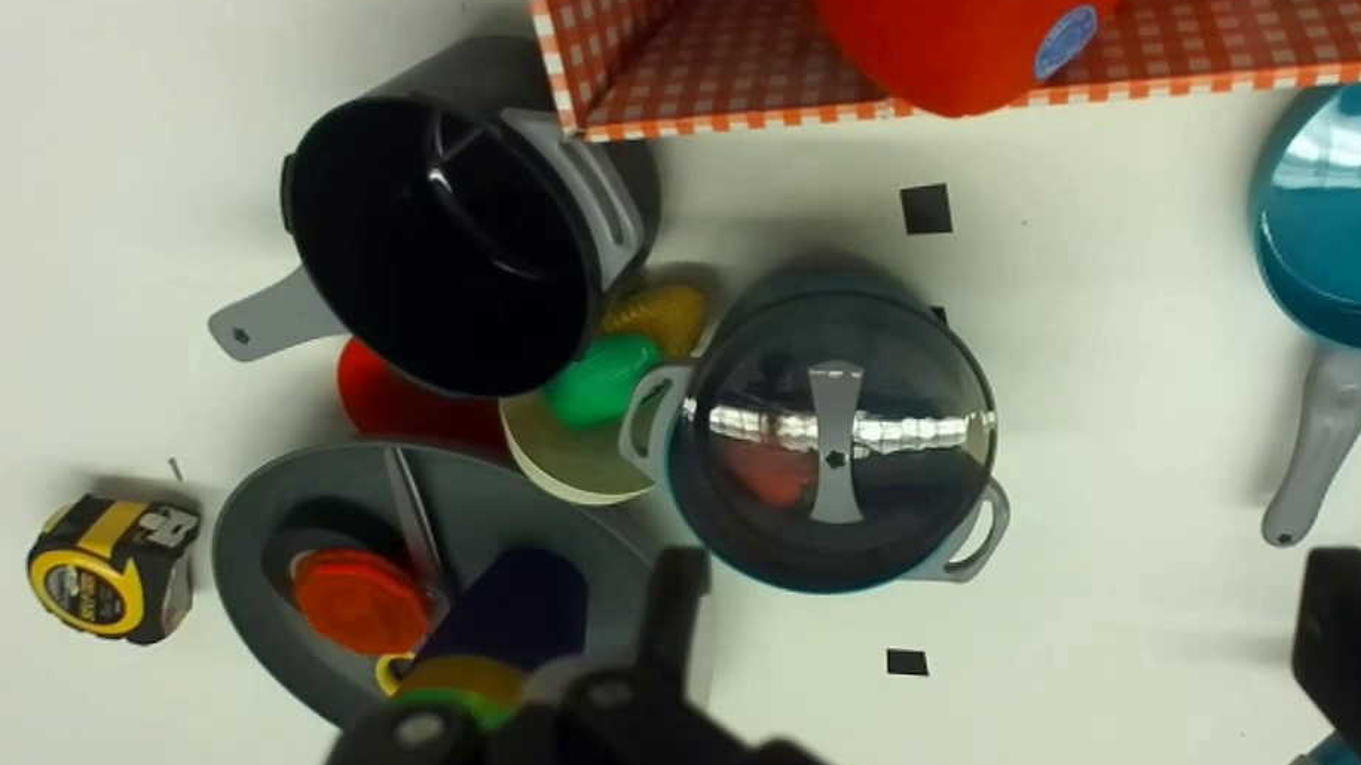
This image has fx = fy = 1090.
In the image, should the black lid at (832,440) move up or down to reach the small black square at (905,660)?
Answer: down
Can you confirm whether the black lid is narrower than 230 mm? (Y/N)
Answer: Y
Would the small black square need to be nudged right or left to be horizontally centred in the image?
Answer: left
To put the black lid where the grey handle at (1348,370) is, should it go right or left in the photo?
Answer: right
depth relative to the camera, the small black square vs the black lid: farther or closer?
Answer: farther
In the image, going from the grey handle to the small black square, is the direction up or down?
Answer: down
